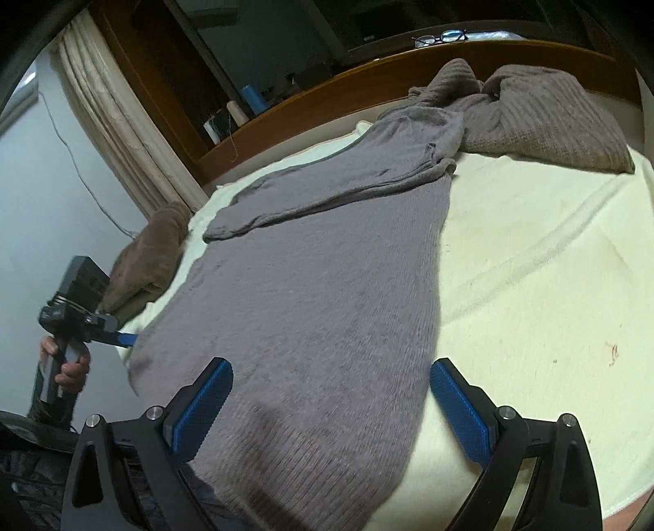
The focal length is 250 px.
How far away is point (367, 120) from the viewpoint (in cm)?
49.8

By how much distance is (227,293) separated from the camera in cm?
24.6

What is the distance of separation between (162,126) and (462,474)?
1.236 meters

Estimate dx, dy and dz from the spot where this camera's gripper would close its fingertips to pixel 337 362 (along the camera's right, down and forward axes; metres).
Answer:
(0.003, 0.006, 0.008)

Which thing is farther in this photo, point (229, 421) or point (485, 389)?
point (229, 421)

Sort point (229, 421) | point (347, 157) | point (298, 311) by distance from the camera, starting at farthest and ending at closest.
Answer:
point (347, 157)
point (298, 311)
point (229, 421)

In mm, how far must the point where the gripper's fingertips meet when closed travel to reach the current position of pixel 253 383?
62

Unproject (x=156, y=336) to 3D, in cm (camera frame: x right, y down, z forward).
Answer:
(-23.4, 6.7, 27.1)

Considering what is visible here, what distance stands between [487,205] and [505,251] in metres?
0.058

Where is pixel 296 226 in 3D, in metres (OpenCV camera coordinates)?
(-0.038, -0.068, 0.272)

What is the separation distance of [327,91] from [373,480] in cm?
70.1

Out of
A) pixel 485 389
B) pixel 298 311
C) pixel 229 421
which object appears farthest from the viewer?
pixel 298 311

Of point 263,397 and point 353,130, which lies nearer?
point 263,397

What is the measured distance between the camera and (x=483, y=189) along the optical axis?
184 mm

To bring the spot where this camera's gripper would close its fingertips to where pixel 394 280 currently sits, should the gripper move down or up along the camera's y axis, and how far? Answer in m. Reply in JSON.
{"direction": "up", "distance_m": 0.041}

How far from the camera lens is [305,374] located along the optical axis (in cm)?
14.1

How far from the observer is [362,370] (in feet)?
0.417

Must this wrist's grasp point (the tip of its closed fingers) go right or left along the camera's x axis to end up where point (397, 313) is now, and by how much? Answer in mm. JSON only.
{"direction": "right", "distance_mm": 38}

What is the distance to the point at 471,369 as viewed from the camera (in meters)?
0.103

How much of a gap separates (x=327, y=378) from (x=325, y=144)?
0.575m

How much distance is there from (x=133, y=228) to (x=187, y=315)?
3.893 ft

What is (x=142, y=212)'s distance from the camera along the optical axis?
3.317 ft

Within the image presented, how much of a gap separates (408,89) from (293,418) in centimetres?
61.9

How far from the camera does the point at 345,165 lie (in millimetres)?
341

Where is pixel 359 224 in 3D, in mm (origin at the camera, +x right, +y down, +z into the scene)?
(27, -58, 222)

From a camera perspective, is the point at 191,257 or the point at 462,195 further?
the point at 191,257

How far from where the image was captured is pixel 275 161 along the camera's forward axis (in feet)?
2.299
